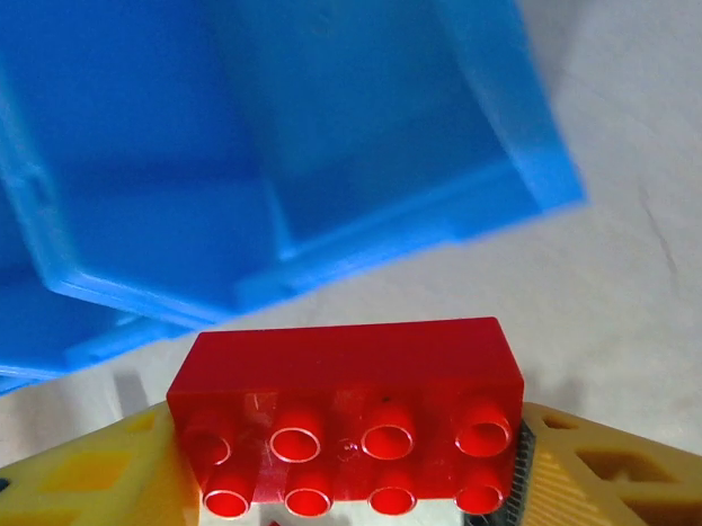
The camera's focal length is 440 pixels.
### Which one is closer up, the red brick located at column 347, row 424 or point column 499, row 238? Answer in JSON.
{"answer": "red brick located at column 347, row 424"}

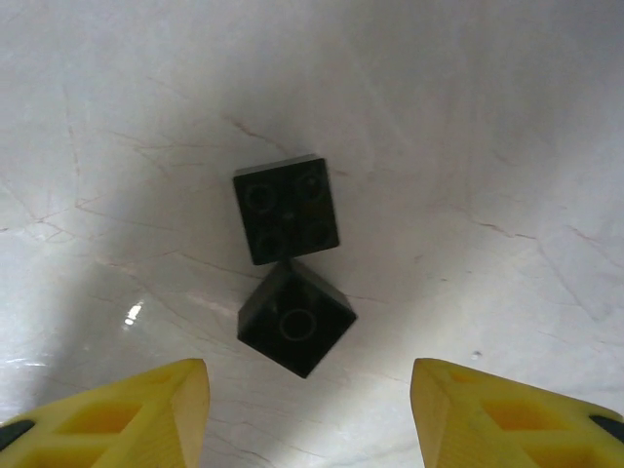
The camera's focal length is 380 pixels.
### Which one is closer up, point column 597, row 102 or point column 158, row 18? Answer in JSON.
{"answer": "point column 158, row 18"}

